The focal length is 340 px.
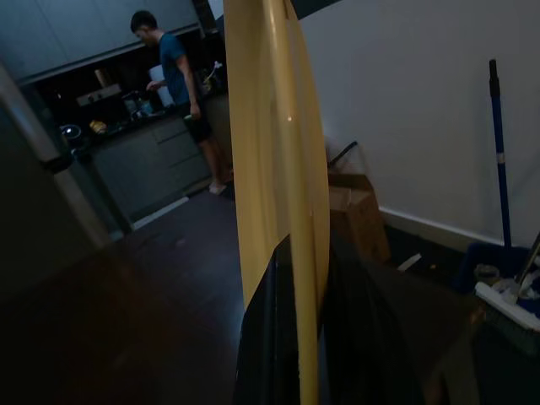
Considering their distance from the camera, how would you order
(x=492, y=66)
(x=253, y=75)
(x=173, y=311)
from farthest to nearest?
(x=492, y=66) > (x=173, y=311) > (x=253, y=75)

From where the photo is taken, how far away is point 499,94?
907 mm

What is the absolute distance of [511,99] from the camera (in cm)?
90.5

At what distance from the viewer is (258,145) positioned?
191 mm

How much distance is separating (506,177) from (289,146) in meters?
1.153

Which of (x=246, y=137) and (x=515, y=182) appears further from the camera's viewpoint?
(x=515, y=182)

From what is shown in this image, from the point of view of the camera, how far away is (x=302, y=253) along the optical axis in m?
0.068

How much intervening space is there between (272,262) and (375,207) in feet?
3.913

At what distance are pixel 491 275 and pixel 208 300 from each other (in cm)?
98.5

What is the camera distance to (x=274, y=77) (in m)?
0.072

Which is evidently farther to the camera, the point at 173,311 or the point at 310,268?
the point at 173,311

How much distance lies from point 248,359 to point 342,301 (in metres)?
0.023

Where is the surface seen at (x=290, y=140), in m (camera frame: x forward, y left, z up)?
(0.067, -0.004, 0.011)

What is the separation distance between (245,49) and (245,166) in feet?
0.213

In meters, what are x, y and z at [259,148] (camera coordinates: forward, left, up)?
(0.190, 0.006, 0.028)

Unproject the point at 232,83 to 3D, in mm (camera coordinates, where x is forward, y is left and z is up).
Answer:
(193, 21, 64)

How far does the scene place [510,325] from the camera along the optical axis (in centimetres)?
93.1

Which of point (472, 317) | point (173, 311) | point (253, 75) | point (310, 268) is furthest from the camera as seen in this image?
point (173, 311)

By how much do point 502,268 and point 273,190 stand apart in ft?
3.730

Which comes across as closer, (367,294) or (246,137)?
(367,294)

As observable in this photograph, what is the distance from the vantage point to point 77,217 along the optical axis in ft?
3.735

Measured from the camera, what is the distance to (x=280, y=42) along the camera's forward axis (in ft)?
0.238

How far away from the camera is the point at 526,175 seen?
0.951 metres
